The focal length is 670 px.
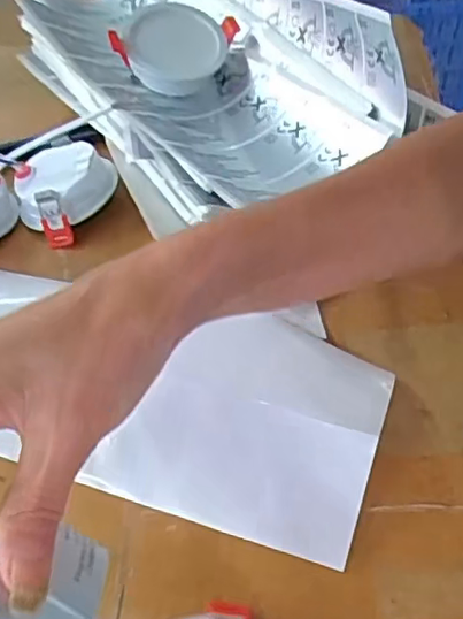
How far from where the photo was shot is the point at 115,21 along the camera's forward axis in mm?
581

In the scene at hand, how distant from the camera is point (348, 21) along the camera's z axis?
41.9 centimetres

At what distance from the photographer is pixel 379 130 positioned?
1.343 feet

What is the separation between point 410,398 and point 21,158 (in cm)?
29.7

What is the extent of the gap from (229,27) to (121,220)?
15.8 cm

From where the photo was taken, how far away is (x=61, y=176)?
1.493 feet

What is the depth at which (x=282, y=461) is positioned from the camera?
314 mm

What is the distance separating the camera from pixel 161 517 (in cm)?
32.1

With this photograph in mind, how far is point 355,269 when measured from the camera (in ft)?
0.97

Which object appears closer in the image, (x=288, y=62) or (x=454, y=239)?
(x=454, y=239)

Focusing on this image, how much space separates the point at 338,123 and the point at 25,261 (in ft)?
0.72

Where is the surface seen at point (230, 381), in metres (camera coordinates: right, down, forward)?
(-0.001, 0.035, 0.330)

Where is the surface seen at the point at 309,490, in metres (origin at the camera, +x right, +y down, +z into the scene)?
(0.036, 0.084, 0.309)

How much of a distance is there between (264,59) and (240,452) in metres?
0.30

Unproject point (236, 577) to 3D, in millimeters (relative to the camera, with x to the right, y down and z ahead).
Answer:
(2, 122, 302)

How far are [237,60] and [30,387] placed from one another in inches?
13.92

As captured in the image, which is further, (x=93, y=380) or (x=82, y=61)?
(x=82, y=61)

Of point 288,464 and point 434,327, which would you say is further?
point 434,327

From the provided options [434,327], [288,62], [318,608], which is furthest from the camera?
[288,62]

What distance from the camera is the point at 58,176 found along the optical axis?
457 millimetres

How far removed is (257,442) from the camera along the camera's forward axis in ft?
1.04

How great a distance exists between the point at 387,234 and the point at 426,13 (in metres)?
1.47

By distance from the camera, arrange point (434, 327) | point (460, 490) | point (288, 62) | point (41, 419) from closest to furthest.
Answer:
point (41, 419)
point (460, 490)
point (434, 327)
point (288, 62)
